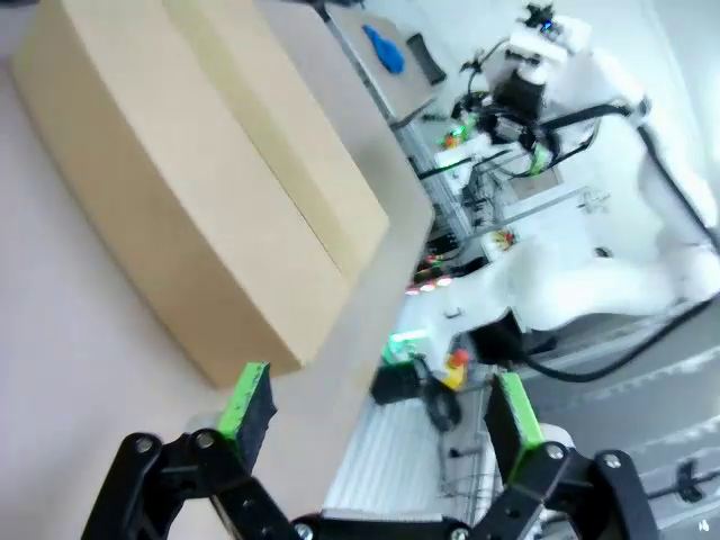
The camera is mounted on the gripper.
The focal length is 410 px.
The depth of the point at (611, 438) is 238.1 centimetres.
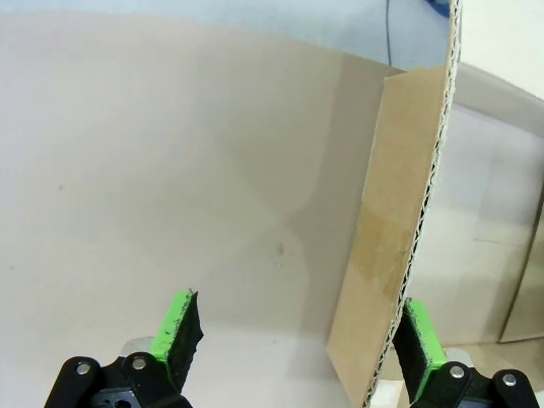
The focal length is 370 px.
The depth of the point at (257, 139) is 29.1 centimetres.
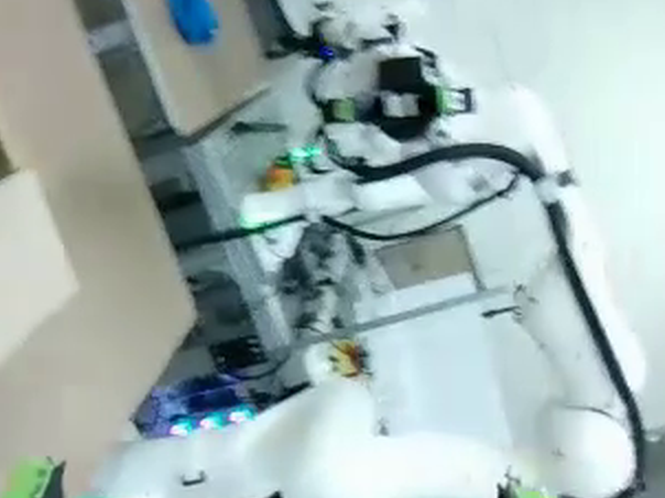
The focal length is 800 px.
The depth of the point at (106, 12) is 301.2 centimetres.
